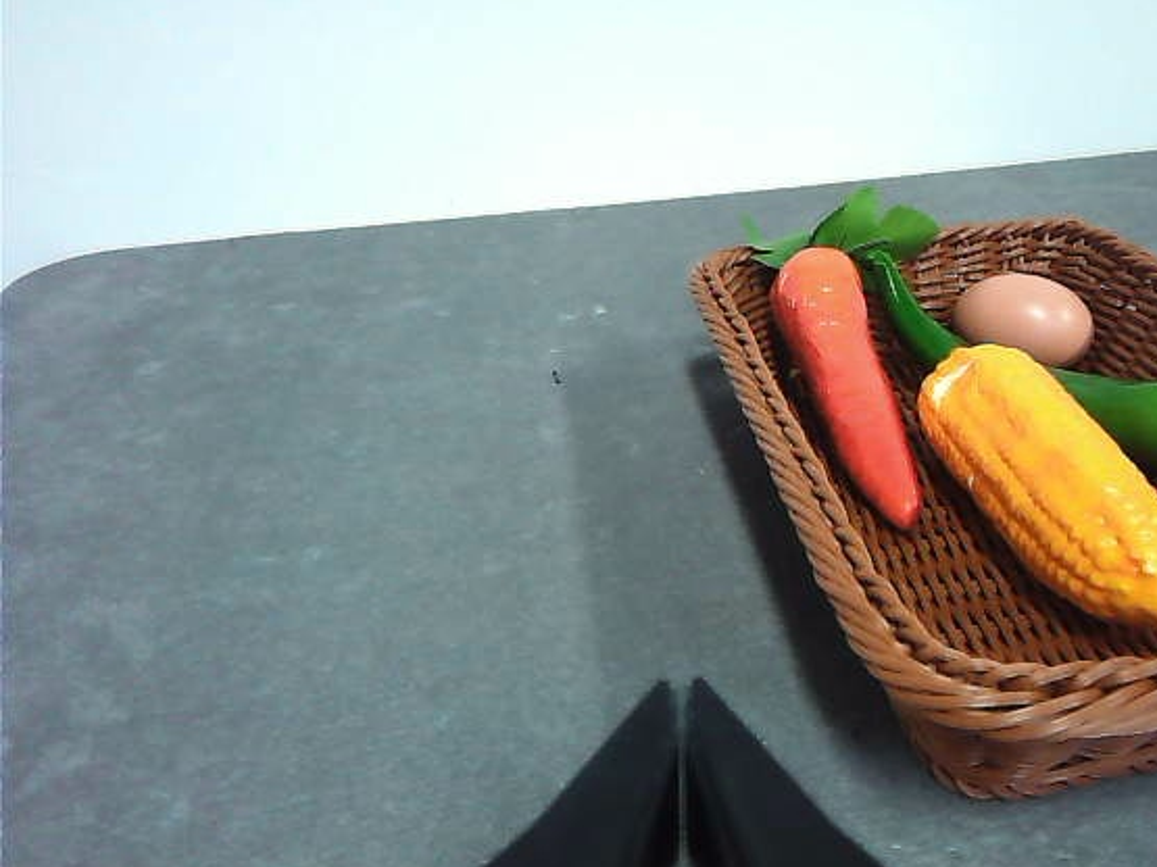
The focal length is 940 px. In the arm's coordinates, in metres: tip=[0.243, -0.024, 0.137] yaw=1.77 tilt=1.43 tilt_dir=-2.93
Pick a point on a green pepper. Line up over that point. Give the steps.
Green pepper: at (1126, 411)
Where the gripper would land: below the picture
Error right in the picture ≈ 0.154 m
Error up in the picture ≈ 0.221 m
Picture right, in the arm's axes = (cos(yaw), sin(yaw)) = (cos(1.77), sin(1.77)) = (-0.198, 0.980)
Picture up, in the arm's axes = (-sin(yaw), cos(yaw)) = (-0.980, -0.198)
Move = error right × picture right + error up × picture up = 0.154 × (-0.198, 0.980) + 0.221 × (-0.980, -0.198) = (-0.247, 0.107) m
Goal = tip + move = (0.243, -0.024) + (-0.247, 0.107) = (-0.004, 0.083) m
Length of the move = √((-0.247)² + 0.107²) = 0.269 m
Already lined up (within 0.02 m)? 0.269 ≥ 0.02, so no
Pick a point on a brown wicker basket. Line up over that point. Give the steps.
Brown wicker basket: at (837, 538)
Where the gripper would land: below the picture
Error right in the picture ≈ 0.035 m
Error up in the picture ≈ 0.117 m
Picture right, in the arm's axes = (cos(yaw), sin(yaw)) = (cos(1.77), sin(1.77)) = (-0.198, 0.980)
Picture up, in the arm's axes = (-sin(yaw), cos(yaw)) = (-0.980, -0.198)
Move = error right × picture right + error up × picture up = 0.035 × (-0.198, 0.980) + 0.117 × (-0.980, -0.198) = (-0.122, 0.011) m
Goal = tip + move = (0.243, -0.024) + (-0.122, 0.011) = (0.121, -0.013) m
Length of the move = √((-0.122)² + 0.011²) = 0.122 m
Already lined up (within 0.02 m)? 0.122 ≥ 0.02, so no
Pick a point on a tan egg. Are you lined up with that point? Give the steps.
Tan egg: at (1024, 317)
Where the gripper would land: below the picture
Error right in the picture ≈ 0.140 m
Error up in the picture ≈ 0.295 m
Picture right, in the arm's axes = (cos(yaw), sin(yaw)) = (cos(1.77), sin(1.77)) = (-0.198, 0.980)
Picture up, in the arm's axes = (-sin(yaw), cos(yaw)) = (-0.980, -0.198)
Move = error right × picture right + error up × picture up = 0.140 × (-0.198, 0.980) + 0.295 × (-0.980, -0.198) = (-0.317, 0.079) m
Goal = tip + move = (0.243, -0.024) + (-0.317, 0.079) = (-0.074, 0.055) m
Length of the move = √((-0.317)² + 0.079²) = 0.327 m
Lined up (within 0.02 m)? 0.327 ≥ 0.02, so no
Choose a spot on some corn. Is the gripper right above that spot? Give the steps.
Corn: at (1057, 480)
Where the gripper would land: below the picture
Error right in the picture ≈ 0.107 m
Error up in the picture ≈ 0.158 m
Picture right, in the arm's axes = (cos(yaw), sin(yaw)) = (cos(1.77), sin(1.77)) = (-0.198, 0.980)
Picture up, in the arm's axes = (-sin(yaw), cos(yaw)) = (-0.980, -0.198)
Move = error right × picture right + error up × picture up = 0.107 × (-0.198, 0.980) + 0.158 × (-0.980, -0.198) = (-0.176, 0.074) m
Goal = tip + move = (0.243, -0.024) + (-0.176, 0.074) = (0.067, 0.050) m
Length of the move = √((-0.176)² + 0.074²) = 0.191 m
Lined up (within 0.02 m)? 0.191 ≥ 0.02, so no
